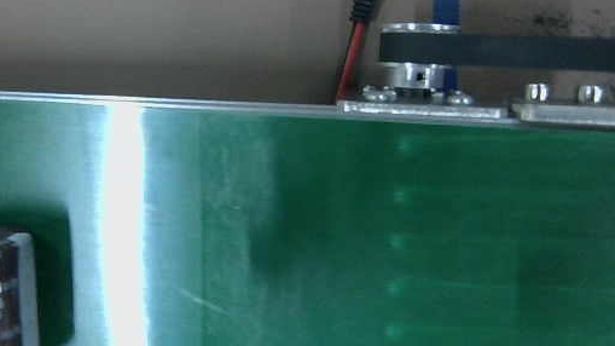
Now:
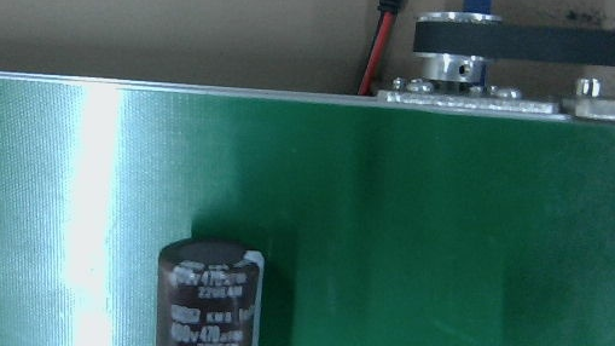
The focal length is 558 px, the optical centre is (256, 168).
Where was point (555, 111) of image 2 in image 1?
[503, 116]
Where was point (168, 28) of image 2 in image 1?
[155, 43]
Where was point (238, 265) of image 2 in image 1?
moved
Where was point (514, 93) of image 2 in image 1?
[466, 100]
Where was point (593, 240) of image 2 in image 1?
[546, 236]
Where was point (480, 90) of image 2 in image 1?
[441, 95]
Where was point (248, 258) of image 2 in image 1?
moved
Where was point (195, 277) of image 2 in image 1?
moved
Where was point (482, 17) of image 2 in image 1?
[440, 27]
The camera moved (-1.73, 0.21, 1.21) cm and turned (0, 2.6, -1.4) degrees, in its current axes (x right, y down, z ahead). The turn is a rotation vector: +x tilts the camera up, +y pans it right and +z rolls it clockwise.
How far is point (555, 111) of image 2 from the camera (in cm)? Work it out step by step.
Same point in image 1: (503, 116)
Lens distortion: small
With the camera's turn undone = (503, 116) rotated by (0, -2.6, 1.4) degrees = (474, 123)
Disparity in x = 474 - 555 = -81 px
Pixels from centre = 474 - 256 = 218 px
Depth = (focal length * move right - pixels from centre * move ahead) / disparity = (558 * (-1.73) - 218 * 1.21) / (-81) = (-965.34 - 263.78) / (-81) = -1229.12 / (-81) = 15.2 cm
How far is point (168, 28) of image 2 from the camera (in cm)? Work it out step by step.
Same point in image 1: (155, 43)
Lens distortion: small
With the camera's turn undone = (155, 43) rotated by (0, -2.6, 1.4) degrees = (132, 39)
Disparity in x = 132 - 168 = -36 px
Pixels from centre = 132 - 256 = -124 px
Depth = (focal length * move right - pixels from centre * move ahead) / disparity = (558 * (-1.73) - (-124) * 1.21) / (-36) = (-965.34 - (-150.04)) / (-36) = -815.3 / (-36) = 22.6 cm
